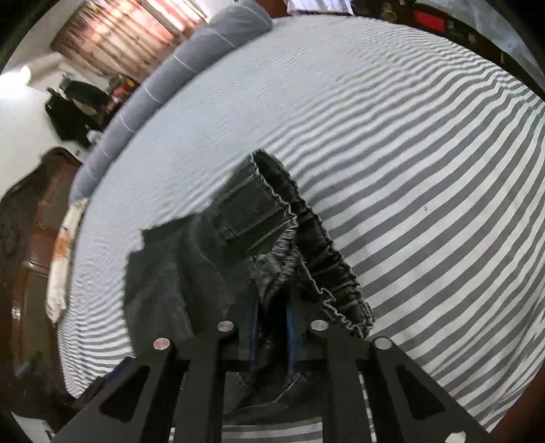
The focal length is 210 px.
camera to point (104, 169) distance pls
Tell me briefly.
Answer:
I'd estimate 32.1 in.
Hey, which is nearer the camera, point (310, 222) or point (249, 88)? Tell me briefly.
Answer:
The closer one is point (310, 222).
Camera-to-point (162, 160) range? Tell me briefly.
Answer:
It's about 15.3 in away.
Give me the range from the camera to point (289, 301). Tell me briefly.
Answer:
Roughly 3.6 in from the viewpoint.
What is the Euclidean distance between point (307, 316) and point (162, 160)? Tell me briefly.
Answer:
~17.1 in
